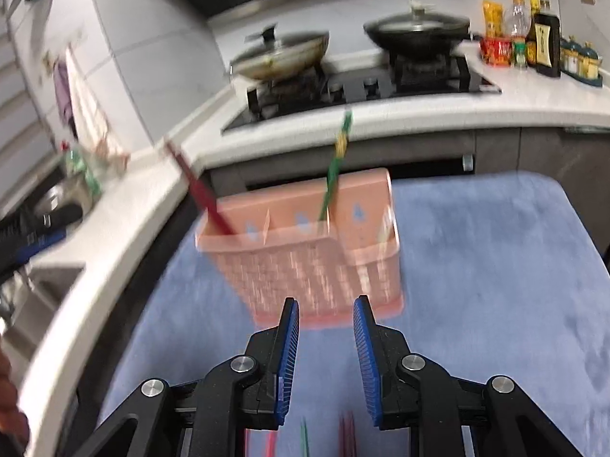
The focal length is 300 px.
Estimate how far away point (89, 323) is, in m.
0.359
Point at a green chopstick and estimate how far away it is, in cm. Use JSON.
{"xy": [305, 445], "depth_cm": 23.9}
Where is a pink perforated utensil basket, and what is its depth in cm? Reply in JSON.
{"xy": [281, 252], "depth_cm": 25.5}
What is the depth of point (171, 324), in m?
0.390
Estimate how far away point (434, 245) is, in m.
0.381
